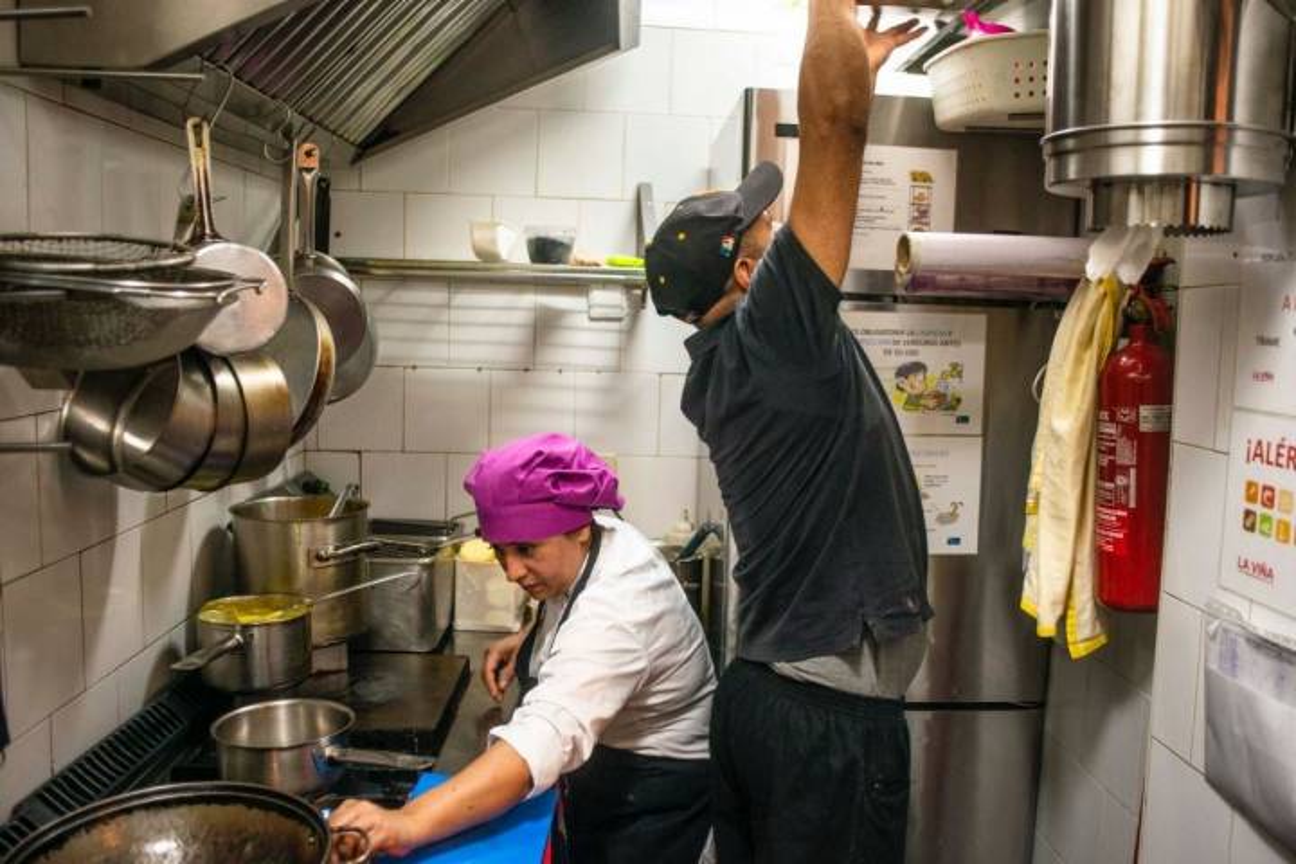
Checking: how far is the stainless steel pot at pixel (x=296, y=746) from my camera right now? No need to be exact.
Around 2.4m
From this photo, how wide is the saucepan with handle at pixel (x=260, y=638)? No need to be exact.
Around 0.2m
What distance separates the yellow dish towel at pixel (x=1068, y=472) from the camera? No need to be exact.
Around 2.7m
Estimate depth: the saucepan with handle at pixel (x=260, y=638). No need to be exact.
Around 2.7m
